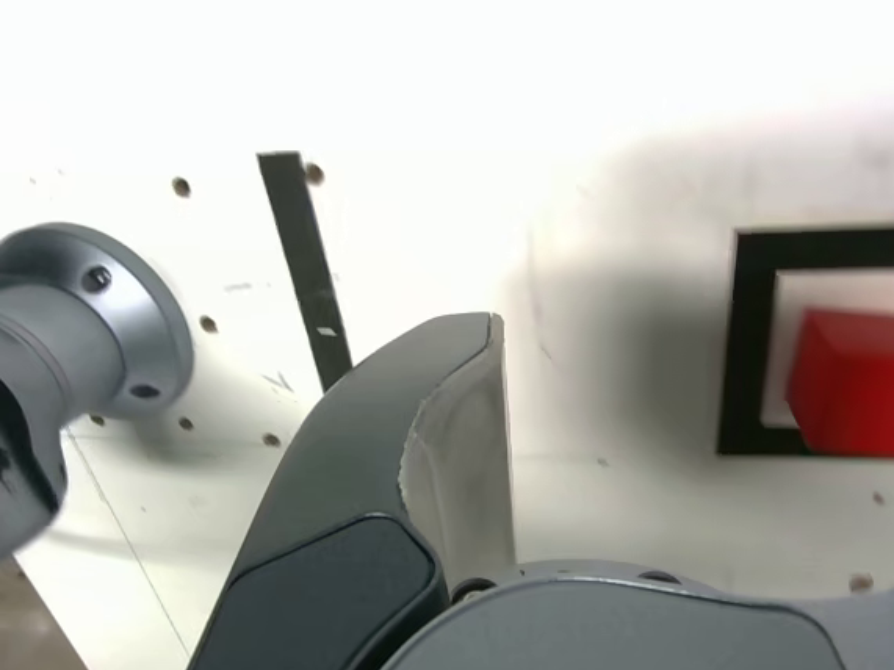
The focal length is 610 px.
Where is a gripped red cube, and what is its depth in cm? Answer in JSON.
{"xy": [874, 379], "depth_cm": 20.8}
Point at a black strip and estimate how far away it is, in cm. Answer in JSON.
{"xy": [284, 172], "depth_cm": 25.4}
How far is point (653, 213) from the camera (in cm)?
23.4
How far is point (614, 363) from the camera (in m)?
0.270
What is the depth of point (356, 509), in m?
0.075
